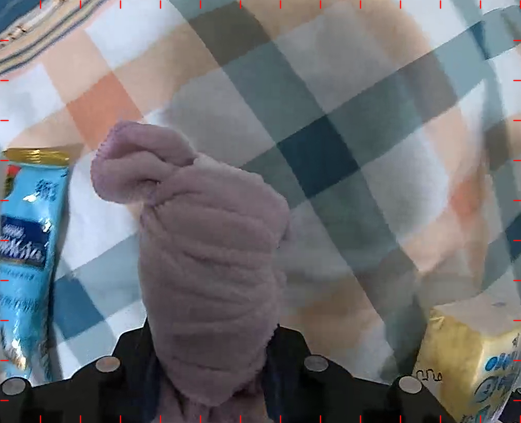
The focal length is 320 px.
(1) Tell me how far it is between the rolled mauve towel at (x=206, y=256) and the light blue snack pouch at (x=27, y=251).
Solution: 93 millimetres
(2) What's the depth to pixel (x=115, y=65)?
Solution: 121 millimetres
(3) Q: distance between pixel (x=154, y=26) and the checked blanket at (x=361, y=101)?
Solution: 100 millimetres
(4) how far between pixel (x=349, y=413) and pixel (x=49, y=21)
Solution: 201 millimetres
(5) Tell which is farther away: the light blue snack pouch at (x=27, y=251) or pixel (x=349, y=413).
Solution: The light blue snack pouch at (x=27, y=251)
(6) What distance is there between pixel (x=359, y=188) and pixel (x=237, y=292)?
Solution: 83 millimetres
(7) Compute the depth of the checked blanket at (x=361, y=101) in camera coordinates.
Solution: 134 millimetres
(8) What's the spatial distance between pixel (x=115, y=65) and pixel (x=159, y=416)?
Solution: 140 millimetres
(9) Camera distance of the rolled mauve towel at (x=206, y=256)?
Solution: 76 millimetres
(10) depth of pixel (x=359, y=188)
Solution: 138 millimetres
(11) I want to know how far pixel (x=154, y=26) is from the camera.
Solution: 122 millimetres
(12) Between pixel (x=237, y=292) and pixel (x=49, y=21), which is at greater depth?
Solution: Pixel (x=49, y=21)
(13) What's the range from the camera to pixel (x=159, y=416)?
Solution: 77 millimetres
